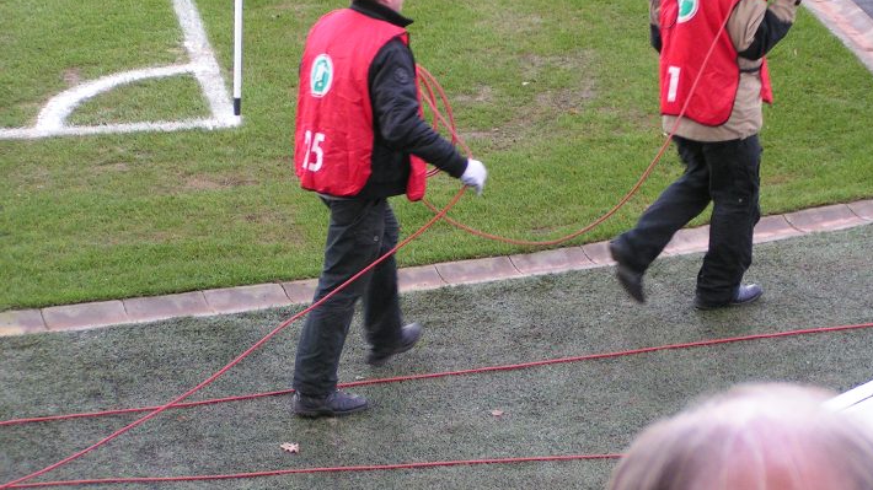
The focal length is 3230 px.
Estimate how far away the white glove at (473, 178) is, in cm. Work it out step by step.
Edge pixels: (481, 161), (470, 188)
Actual size ≈ 10.6 cm
Size in pixels = sqrt((481 - 470)^2 + (188 - 161)^2) = 29 px
Depth = focal length * actual size / size in pixels = 3230 * 10.6 / 29 = 1180.6 cm
